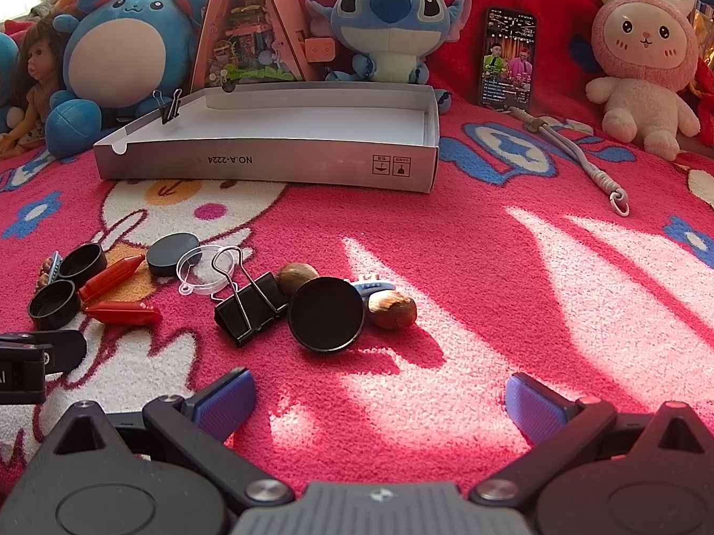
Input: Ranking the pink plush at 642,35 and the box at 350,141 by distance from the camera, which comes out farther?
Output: pink plush
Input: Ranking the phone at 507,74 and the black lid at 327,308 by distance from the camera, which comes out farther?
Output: phone
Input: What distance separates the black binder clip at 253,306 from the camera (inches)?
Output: 6.9
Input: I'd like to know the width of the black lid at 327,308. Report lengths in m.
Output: 0.033
